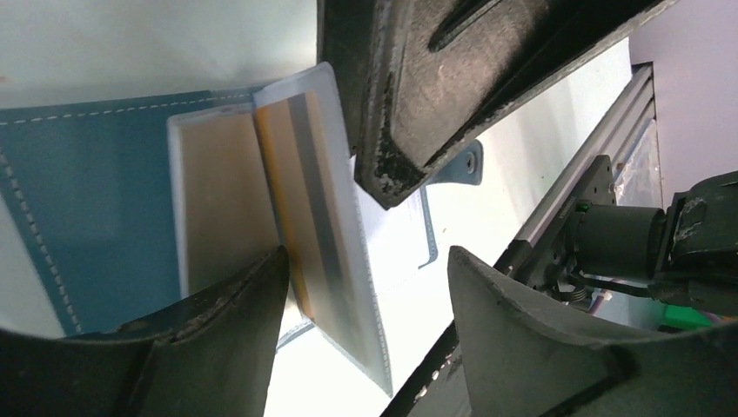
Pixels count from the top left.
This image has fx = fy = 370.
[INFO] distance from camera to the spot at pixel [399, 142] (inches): 3.3
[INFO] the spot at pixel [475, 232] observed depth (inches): 9.8
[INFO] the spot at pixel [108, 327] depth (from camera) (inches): 4.6
